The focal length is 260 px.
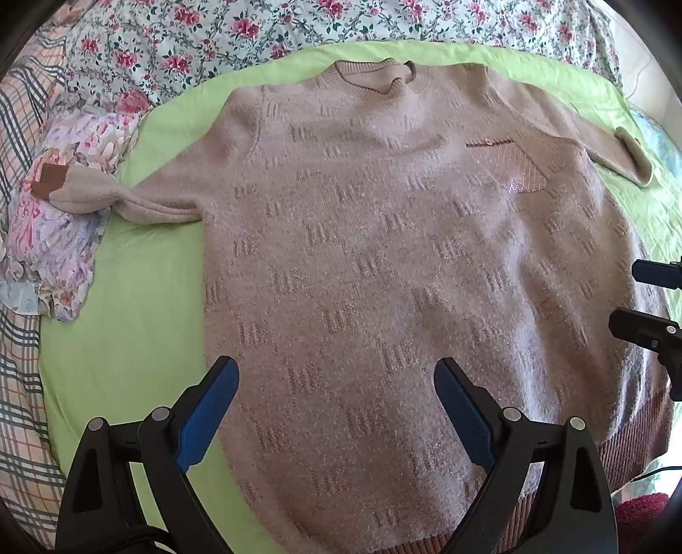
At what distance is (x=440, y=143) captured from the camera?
0.254 meters

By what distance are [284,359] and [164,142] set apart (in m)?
0.399

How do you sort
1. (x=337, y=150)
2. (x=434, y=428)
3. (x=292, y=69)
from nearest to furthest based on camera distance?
(x=434, y=428)
(x=337, y=150)
(x=292, y=69)

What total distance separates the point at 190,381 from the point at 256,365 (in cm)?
7.6

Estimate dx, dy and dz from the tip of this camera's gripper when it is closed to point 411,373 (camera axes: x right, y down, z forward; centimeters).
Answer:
(5.2, 2.5, 3.7)

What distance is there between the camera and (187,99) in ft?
1.160

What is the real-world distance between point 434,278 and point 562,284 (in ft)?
0.438

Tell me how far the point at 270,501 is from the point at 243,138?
368mm

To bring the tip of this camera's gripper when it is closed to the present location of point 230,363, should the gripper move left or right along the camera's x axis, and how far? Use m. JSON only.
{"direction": "left", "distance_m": 0.043}

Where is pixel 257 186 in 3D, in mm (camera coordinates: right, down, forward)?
(-80, -102, 250)

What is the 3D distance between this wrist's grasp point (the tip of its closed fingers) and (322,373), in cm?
5.2

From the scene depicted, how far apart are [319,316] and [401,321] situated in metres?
0.061

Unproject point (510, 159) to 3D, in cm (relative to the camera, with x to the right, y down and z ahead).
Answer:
(21.4, -15.4, 24.3)

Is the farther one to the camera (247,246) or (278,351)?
(247,246)

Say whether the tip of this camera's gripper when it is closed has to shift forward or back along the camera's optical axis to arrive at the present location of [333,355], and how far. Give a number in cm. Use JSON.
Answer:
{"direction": "forward", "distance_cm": 4.9}

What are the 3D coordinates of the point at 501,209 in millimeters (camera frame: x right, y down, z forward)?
(164, -75, 215)

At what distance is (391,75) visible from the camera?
287mm

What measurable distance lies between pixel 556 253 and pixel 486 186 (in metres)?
0.100

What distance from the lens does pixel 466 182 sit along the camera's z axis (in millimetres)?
232

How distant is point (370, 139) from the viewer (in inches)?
10.18

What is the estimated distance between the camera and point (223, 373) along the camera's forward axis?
0.093m

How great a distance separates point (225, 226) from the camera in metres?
0.233

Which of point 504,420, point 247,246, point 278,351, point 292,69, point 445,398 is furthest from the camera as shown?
point 292,69

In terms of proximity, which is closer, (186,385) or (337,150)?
(186,385)

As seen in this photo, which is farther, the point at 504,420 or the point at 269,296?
the point at 269,296

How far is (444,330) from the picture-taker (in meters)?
0.177

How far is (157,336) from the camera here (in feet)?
0.701
